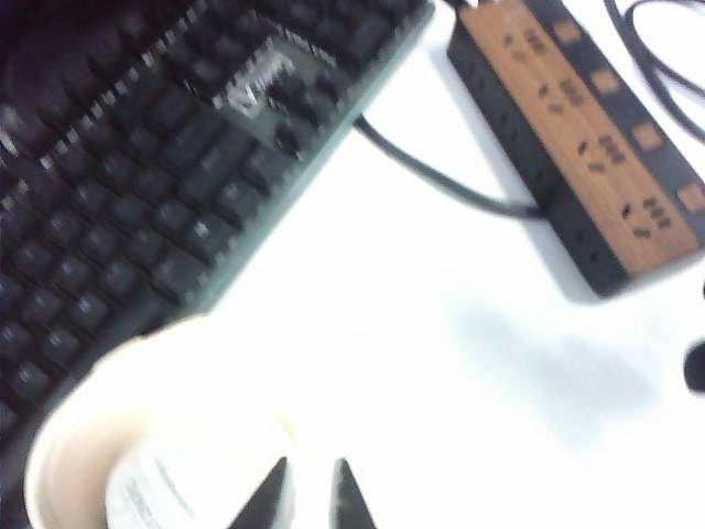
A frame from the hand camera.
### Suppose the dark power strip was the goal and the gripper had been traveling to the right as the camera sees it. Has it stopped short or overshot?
Stopped short.

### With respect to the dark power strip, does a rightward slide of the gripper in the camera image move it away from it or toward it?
Toward it.

